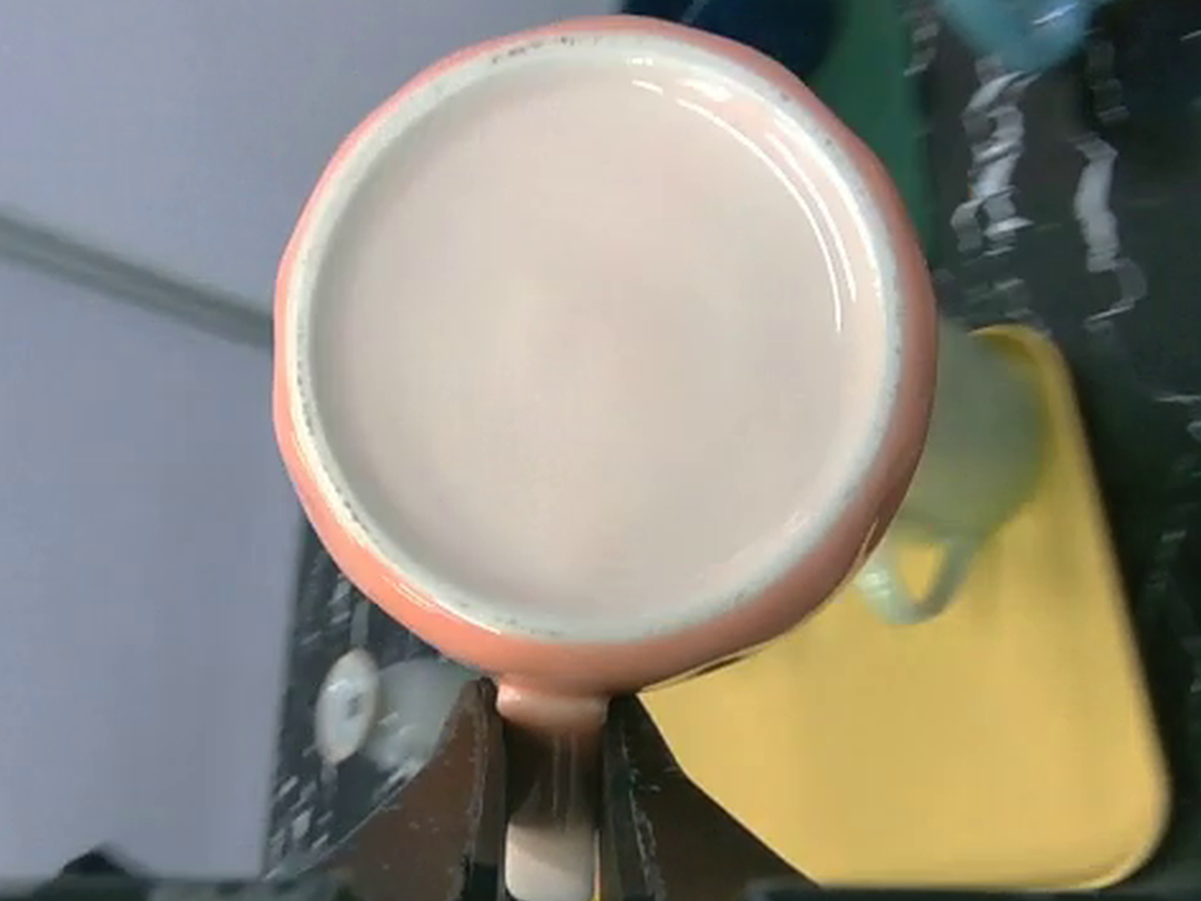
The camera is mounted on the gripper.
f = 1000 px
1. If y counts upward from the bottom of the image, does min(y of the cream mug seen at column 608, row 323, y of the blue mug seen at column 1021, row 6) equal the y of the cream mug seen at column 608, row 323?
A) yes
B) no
A)
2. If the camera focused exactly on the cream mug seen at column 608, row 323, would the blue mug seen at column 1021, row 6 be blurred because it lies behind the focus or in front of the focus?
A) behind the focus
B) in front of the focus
A)
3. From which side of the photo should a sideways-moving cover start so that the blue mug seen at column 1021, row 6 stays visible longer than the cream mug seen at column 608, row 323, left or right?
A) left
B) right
A)
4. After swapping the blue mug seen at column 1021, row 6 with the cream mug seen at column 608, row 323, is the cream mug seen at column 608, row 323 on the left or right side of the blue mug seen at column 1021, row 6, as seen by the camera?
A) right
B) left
A)
